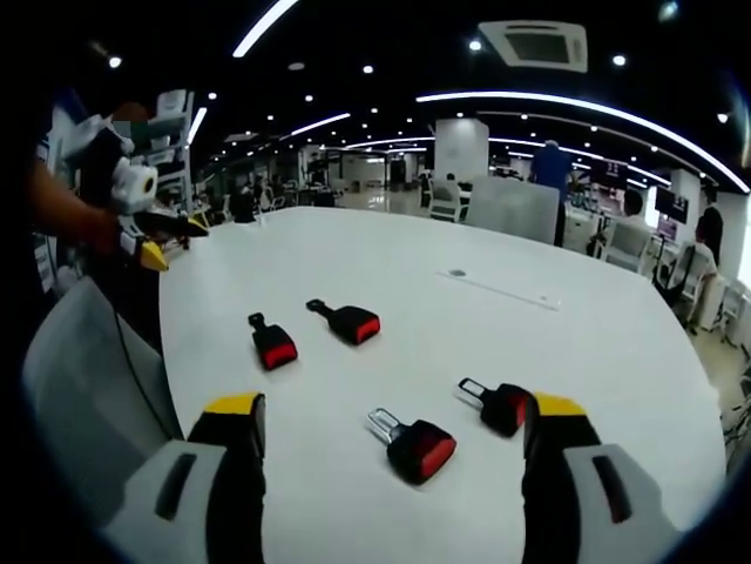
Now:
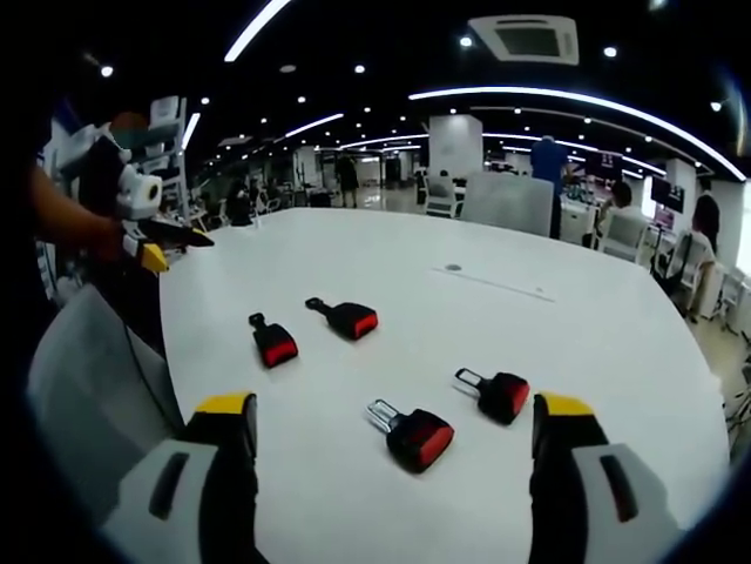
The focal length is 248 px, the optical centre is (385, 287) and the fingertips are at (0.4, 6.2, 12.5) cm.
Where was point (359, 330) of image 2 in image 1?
[361, 335]
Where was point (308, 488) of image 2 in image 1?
[306, 496]
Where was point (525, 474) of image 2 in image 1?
[518, 476]
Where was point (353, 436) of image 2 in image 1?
[354, 444]
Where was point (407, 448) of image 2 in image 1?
[408, 459]
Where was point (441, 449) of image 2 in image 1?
[443, 461]
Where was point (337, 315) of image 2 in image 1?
[338, 318]
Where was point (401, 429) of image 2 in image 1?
[403, 440]
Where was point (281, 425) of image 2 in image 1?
[279, 431]
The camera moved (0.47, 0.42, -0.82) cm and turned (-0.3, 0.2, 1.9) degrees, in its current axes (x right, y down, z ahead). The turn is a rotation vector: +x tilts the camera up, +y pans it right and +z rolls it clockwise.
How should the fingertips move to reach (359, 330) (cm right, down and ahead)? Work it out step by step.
Same point in image 1: (361, 335)
Lens distortion: small
Without the rotation = (361, 335) rotated by (0.3, -0.2, -1.9) degrees = (362, 334)
Disparity in y = 334 - 330 = 4 px, too small to triangulate
Depth by eye ≈ 34.3 cm
Right of the camera ≈ -3.6 cm
Down from the camera ≈ 6.1 cm
From the fingertips = (right, down, depth) - fingertips = (-3.6, 6.1, 34.3) - (0.4, 6.2, 12.5) = (-4.0, -0.1, 21.8) cm
If I closed now, would that point be between the fingertips? no
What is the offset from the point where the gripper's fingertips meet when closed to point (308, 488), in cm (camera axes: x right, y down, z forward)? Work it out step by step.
Same point in image 1: (306, 496)
Lens distortion: too large to triangulate
Depth by eye ≈ 15.4 cm
Right of the camera ≈ -6.7 cm
Down from the camera ≈ 17.4 cm
From the fingertips = (right, down, depth) - fingertips = (-6.7, 17.4, 15.4) - (0.4, 6.2, 12.5) = (-7.1, 11.2, 2.9) cm
If I closed now, would that point be between the fingertips? no
